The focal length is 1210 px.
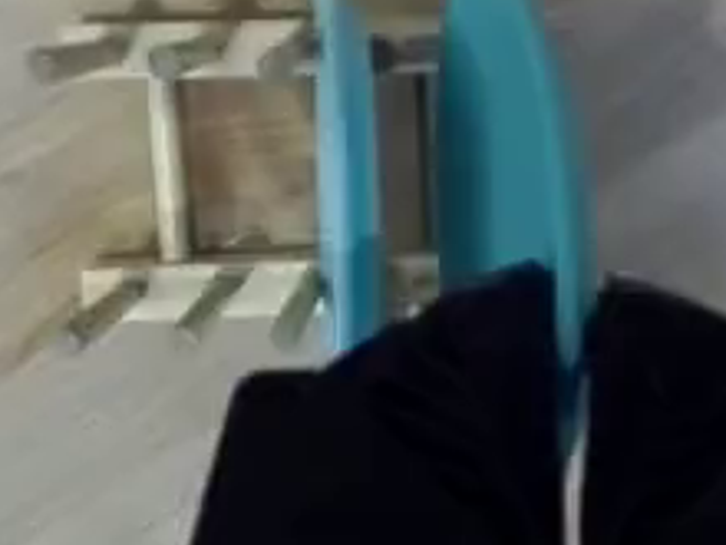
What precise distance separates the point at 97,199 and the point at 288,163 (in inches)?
2.20

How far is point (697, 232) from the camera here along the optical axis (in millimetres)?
352

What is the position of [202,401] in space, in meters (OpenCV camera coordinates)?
(-0.046, 0.038, 0.373)

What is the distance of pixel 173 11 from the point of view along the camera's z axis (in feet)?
1.15

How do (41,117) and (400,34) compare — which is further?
(41,117)

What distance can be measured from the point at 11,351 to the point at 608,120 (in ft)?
0.61

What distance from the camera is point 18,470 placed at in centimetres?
38.2

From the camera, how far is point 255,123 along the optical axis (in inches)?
13.92

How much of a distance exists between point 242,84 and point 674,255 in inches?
5.35

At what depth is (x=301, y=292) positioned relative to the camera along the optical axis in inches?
13.71

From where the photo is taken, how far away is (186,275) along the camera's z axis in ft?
1.15

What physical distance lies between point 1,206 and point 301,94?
9.2cm

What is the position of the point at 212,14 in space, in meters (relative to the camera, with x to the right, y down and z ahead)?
(-0.041, -0.073, 0.349)

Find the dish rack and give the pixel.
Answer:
[202, 180]

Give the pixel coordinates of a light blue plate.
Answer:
[341,163]

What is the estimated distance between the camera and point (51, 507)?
0.38 metres

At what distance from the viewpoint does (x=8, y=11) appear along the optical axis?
355 millimetres

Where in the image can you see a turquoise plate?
[503, 117]
